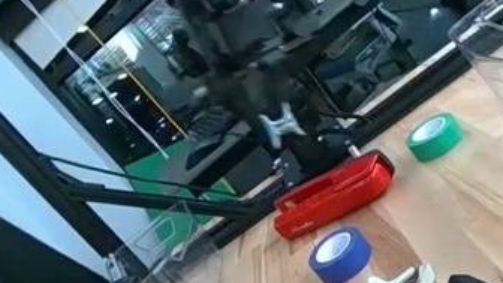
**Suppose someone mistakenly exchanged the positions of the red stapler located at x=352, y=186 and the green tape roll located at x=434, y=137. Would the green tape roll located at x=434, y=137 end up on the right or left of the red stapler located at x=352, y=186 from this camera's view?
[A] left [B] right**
[A]

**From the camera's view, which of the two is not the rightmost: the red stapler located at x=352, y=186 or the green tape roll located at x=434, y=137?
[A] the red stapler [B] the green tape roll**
[A]

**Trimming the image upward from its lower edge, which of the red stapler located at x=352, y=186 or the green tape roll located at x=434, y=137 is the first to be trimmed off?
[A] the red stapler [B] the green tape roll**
[A]

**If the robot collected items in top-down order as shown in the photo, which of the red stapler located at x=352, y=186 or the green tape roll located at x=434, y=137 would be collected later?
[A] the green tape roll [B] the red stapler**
[B]

